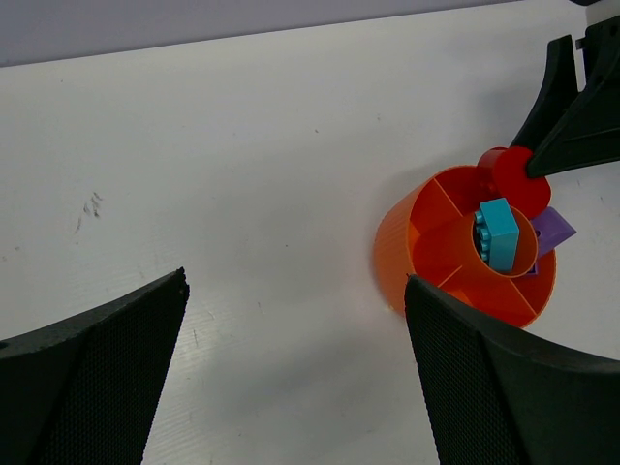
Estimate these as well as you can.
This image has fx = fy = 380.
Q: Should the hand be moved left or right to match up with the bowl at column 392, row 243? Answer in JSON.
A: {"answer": "right"}
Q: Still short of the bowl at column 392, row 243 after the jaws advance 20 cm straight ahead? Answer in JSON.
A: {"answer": false}
